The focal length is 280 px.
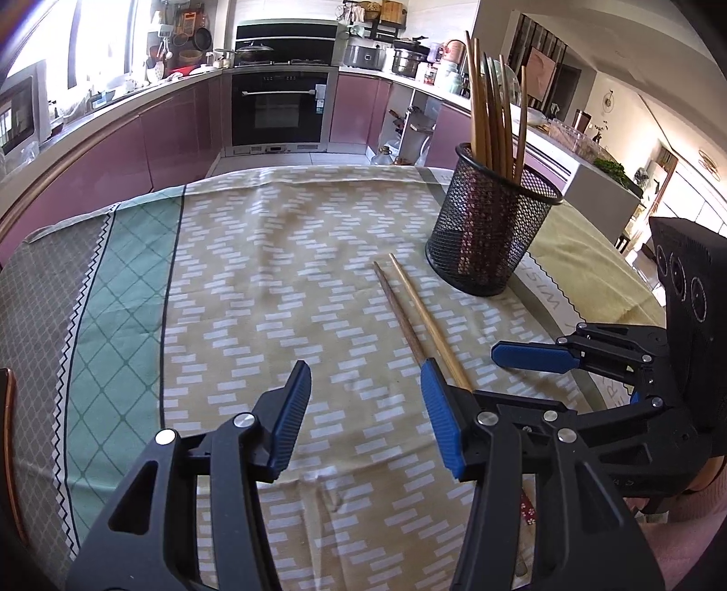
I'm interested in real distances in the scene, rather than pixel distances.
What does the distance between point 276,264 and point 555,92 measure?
4449 millimetres

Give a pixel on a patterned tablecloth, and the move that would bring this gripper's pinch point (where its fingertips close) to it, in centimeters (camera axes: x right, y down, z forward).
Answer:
[273,282], offset (-6.3, -4.3, 5.4)

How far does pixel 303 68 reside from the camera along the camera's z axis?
5.100ft

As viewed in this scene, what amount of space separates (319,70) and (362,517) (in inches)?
92.98

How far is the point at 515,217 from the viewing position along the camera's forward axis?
16.0 cm

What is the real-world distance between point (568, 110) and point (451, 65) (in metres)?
3.172

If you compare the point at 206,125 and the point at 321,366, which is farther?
the point at 206,125

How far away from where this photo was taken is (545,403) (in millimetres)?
108

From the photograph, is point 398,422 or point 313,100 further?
point 313,100

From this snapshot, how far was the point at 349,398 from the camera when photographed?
0.141 meters

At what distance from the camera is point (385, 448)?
125 mm

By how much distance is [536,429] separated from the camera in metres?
0.077

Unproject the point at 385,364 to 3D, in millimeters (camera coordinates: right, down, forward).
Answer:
(12, 41, 158)

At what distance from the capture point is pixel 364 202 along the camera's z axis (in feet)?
0.895

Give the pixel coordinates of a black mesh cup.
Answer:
(491, 227)

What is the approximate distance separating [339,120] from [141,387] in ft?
7.803

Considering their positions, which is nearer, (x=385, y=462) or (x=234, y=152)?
(x=385, y=462)

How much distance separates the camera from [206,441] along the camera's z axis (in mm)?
68

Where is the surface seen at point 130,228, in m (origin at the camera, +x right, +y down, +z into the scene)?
(-0.221, -0.062, 0.188)
